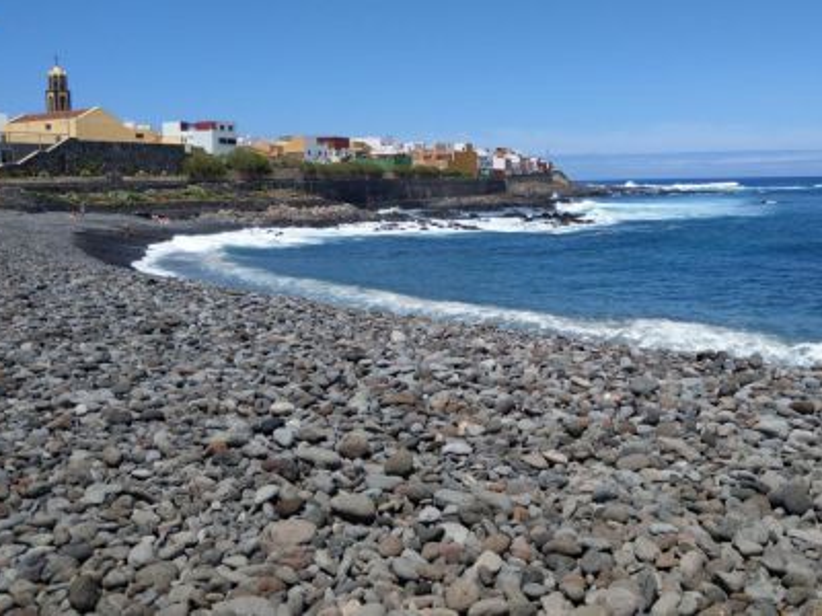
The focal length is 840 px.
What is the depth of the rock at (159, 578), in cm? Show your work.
Edge pixels: (135, 575), (177, 575)
Actual size: about 22.9 cm
Size in pixels = 177 - 135 = 42 px
Distance = focal length * actual size / size in pixels = 840 * 22.9 / 42 = 458.0 cm
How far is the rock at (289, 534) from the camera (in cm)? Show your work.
Edge pixels: (262, 537), (316, 528)
Actual size: about 33.3 cm
Size in pixels = sqrt((316 - 262)^2 + (537 - 528)^2) = 55 px
Distance = focal length * actual size / size in pixels = 840 * 33.3 / 55 = 508.6 cm
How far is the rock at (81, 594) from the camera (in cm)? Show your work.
Edge pixels: (84, 574), (84, 613)
Actual size: about 20.2 cm
Size in pixels = 613 - 574 = 39 px
Distance = focal length * actual size / size in pixels = 840 * 20.2 / 39 = 435.1 cm
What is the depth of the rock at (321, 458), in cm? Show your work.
Edge pixels: (294, 451), (342, 463)
Actual size: about 35.8 cm
Size in pixels = sqrt((342 - 294)^2 + (463 - 451)^2) = 49 px
Distance = focal length * actual size / size in pixels = 840 * 35.8 / 49 = 613.7 cm
